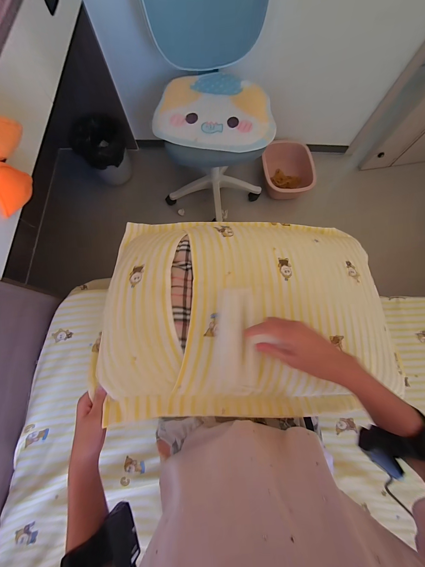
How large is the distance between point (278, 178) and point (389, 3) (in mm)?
730

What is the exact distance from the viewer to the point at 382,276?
4.943 feet

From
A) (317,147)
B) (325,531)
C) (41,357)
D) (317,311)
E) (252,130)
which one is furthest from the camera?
(317,147)

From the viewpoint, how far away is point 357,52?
3.311 feet

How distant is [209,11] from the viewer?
0.764 meters

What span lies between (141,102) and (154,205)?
0.501 m

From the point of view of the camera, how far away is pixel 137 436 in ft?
1.617

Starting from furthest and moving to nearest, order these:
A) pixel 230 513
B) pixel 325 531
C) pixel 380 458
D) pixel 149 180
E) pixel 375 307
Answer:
1. pixel 149 180
2. pixel 375 307
3. pixel 380 458
4. pixel 230 513
5. pixel 325 531

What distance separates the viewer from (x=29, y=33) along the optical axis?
0.511 m

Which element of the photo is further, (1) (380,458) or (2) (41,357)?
(2) (41,357)

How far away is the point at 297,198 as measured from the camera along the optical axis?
123.4 cm

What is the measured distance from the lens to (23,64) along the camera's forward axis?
19.69 inches

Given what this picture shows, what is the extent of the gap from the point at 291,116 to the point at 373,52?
451 mm

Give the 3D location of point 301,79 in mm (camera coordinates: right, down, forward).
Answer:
(515, -1183, 1212)

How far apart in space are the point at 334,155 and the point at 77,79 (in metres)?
1.452

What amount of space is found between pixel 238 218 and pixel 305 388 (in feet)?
3.510

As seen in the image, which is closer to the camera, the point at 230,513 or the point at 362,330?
the point at 230,513

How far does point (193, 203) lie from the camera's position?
1.186m

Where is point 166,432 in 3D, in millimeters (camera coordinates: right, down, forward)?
(-98, 315, 440)

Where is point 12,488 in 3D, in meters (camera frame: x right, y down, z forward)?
(-0.447, 0.458, 0.467)

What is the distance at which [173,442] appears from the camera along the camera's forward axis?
42.5 centimetres

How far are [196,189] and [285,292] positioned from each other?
3.101ft

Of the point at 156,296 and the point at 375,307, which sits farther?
the point at 375,307
